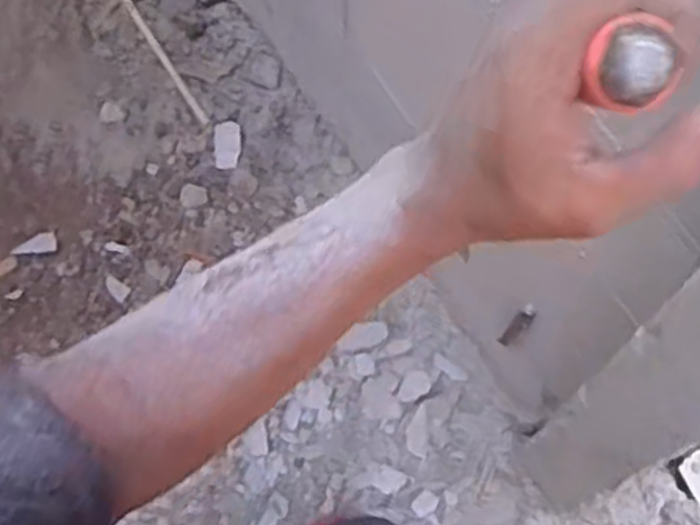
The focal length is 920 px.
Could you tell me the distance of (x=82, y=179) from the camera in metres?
1.690

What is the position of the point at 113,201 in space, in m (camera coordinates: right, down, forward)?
(-0.417, -0.107, 1.669)

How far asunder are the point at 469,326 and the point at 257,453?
40.6 cm

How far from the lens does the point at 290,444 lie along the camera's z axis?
1502mm

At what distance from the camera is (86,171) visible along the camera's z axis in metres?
1.694

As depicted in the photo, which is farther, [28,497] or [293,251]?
[293,251]

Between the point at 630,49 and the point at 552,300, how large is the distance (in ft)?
4.007

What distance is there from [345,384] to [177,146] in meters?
0.538

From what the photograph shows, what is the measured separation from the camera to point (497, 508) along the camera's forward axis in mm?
1439

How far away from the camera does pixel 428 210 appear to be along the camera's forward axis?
1.209 ft

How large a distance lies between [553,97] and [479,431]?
1.227 meters

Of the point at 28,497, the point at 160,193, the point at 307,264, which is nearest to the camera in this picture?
the point at 28,497

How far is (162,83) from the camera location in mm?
1728

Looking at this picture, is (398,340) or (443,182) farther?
(398,340)

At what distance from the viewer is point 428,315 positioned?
154.0 cm

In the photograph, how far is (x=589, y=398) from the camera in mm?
969

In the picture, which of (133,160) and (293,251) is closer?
(293,251)

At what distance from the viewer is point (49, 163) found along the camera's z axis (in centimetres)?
170.3

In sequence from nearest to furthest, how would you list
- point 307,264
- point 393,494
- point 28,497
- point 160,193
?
point 28,497
point 307,264
point 393,494
point 160,193

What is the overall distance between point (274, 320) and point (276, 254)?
0.095 ft

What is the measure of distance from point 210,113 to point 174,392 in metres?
1.349

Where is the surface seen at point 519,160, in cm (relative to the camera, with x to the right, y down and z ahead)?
(6.0, -3.6, 32.6)

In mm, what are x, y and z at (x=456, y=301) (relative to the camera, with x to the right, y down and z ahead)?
(179, 66, 1533)
